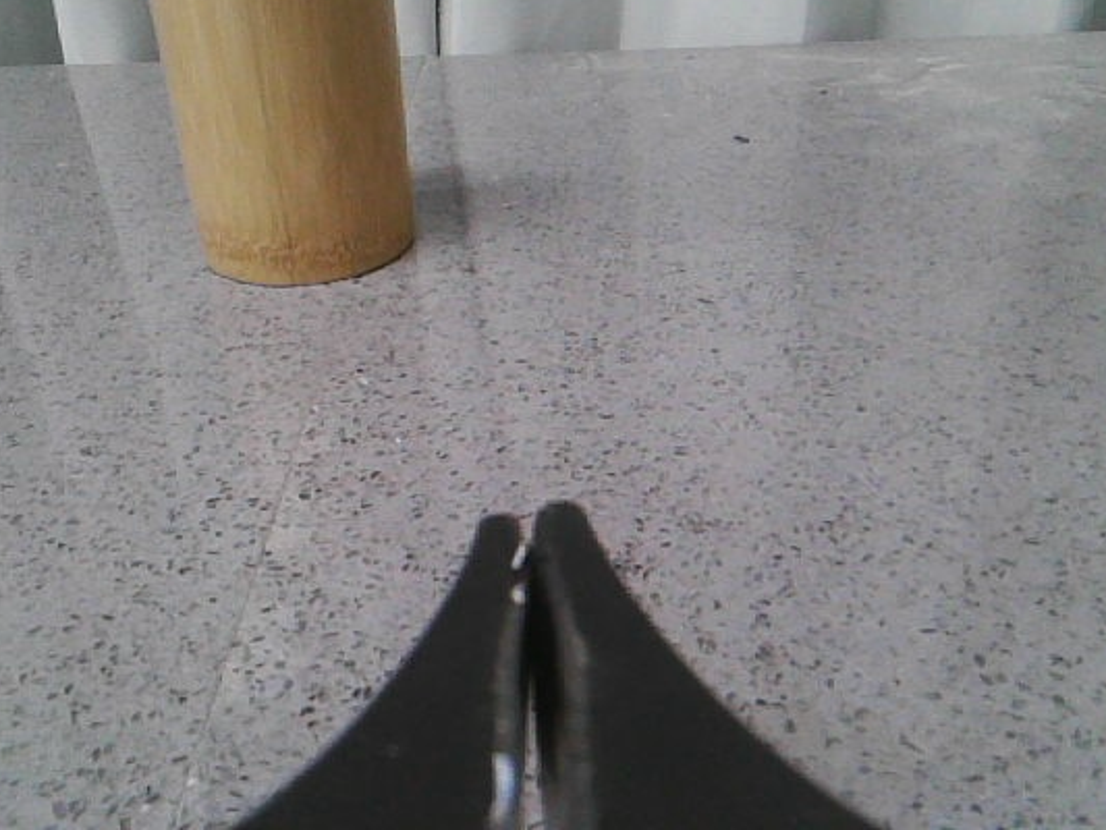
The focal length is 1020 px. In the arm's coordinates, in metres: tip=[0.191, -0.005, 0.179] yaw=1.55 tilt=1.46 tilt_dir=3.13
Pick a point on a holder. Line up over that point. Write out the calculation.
Holder: at (279, 75)
Going straight down, the gripper lands: below the picture
Offset right in the picture ≈ -0.081 m
Offset up in the picture ≈ 0.229 m
Picture right, in the arm's axes = (cos(yaw), sin(yaw)) = (cos(1.55), sin(1.55)) = (0.021, 1.000)
Picture up, in the arm's axes = (-sin(yaw), cos(yaw)) = (-1.000, 0.021)
Move = offset right × picture right + offset up × picture up = -0.081 × (0.021, 1.000) + 0.229 × (-1.000, 0.021) = (-0.231, -0.076) m
Target = tip + move = (0.191, -0.005) + (-0.231, -0.076) = (-0.040, -0.081) m
Length of the move = √((-0.231)² + (-0.076)²) = 0.243 m
Lined up before moving (within 0.02 m)? 0.243 ≥ 0.02, so no
